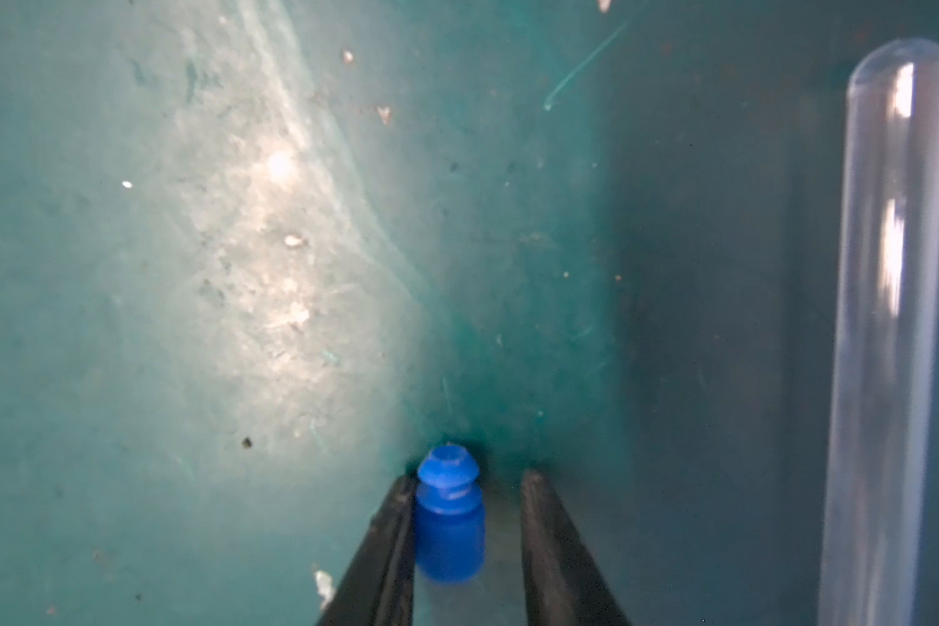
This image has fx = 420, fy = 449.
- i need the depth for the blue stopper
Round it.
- 0.09 m
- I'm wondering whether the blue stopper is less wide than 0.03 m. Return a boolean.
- true
